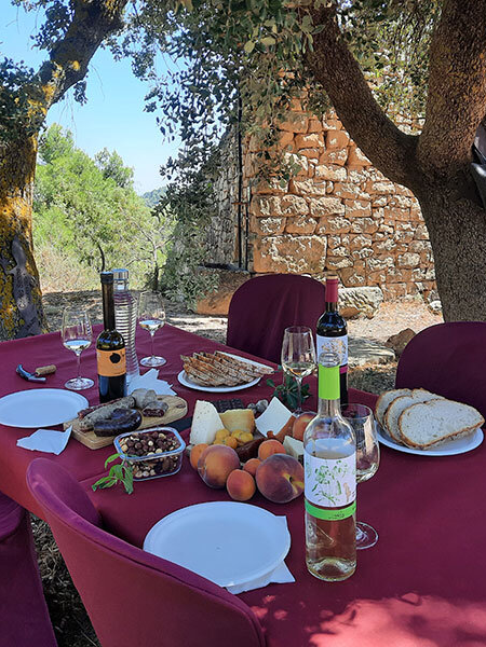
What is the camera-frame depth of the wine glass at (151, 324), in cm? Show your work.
Edge pixels: (151, 291), (152, 368)
Real span parallel to the image plane ≈ 29.6 cm
Span in pixels = √((152 - 151)² + (368 - 291)²) = 77 px
Focal length ≈ 530 px
Distance = focal length × real span / span in pixels = 530 × 29.6 / 77 = 203.7 cm
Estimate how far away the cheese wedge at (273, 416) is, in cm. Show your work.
Edge pixels: (284, 404), (261, 434)
Real span parallel to the image plane ≈ 9.6 cm
Span in pixels = √((284 - 261)² + (434 - 404)²) = 38 px
Distance = focal length × real span / span in pixels = 530 × 9.6 / 38 = 133.9 cm
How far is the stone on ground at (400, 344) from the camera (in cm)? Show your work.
Edge pixels: (414, 330), (395, 356)
Real span parallel to the image plane ≈ 28.8 cm
Span in pixels = √((414 - 395)² + (356 - 330)²) = 32 px
Distance = focal length × real span / span in pixels = 530 × 28.8 / 32 = 477.0 cm
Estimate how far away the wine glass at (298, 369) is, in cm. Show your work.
Edge pixels: (298, 326), (298, 414)
Real span parallel to the image plane ≈ 25.8 cm
Span in pixels = 414 - 326 = 88 px
Distance = focal length × real span / span in pixels = 530 × 25.8 / 88 = 155.4 cm
